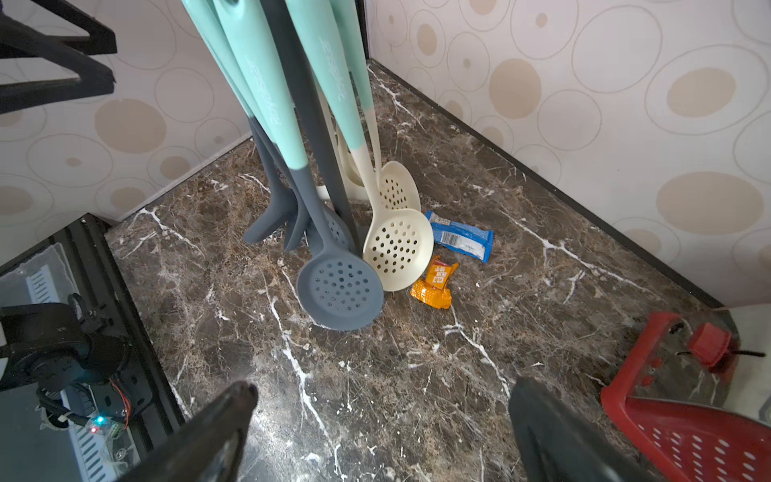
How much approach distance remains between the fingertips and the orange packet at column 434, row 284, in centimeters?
It's 30.4 centimeters.
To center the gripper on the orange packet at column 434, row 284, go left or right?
The answer is right.
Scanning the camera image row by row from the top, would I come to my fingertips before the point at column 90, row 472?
Yes.
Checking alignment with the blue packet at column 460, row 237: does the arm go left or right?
Right.
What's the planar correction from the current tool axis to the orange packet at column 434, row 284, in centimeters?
It's 8.0 centimeters to the right and 17.1 centimeters down.
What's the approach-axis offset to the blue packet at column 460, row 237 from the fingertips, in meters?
0.363 meters in the pointing direction.
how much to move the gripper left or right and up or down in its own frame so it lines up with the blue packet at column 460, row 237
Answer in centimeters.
The sideways and vertical offset from the gripper's axis to the blue packet at column 460, row 237 is 13.1 centimeters to the right and 12.1 centimeters down.
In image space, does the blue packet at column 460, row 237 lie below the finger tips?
No.
